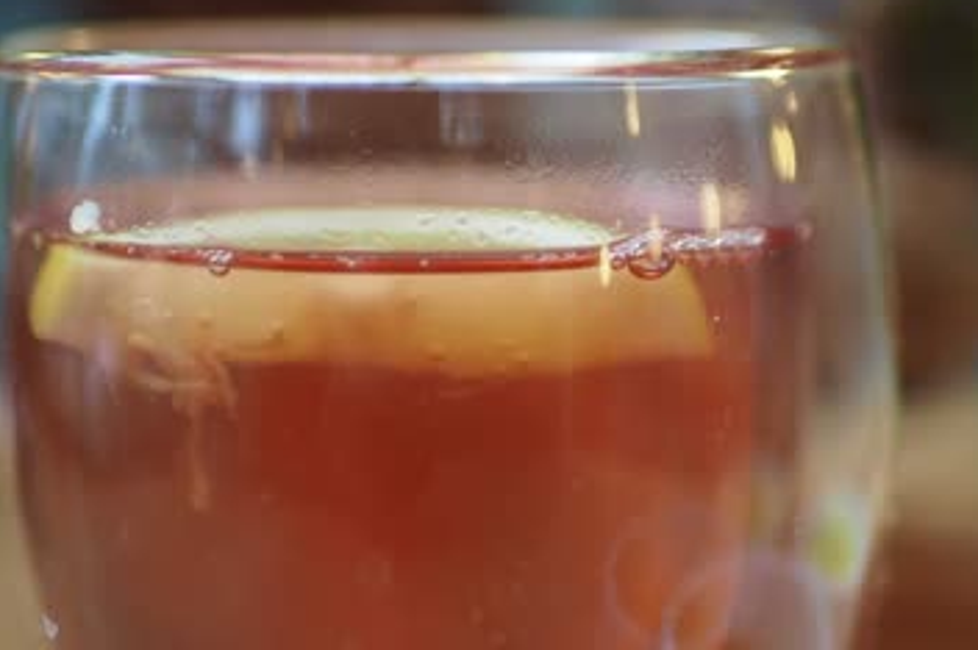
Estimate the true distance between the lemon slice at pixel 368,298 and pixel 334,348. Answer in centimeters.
0.5 centimeters

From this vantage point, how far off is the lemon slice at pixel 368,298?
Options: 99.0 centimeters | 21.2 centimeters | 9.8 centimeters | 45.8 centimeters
21.2 centimeters

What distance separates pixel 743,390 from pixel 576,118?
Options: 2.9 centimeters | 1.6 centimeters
2.9 centimeters

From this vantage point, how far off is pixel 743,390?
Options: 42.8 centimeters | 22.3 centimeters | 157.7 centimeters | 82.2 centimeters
22.3 centimeters

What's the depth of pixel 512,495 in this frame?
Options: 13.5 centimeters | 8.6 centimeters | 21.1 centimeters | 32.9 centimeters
21.1 centimeters

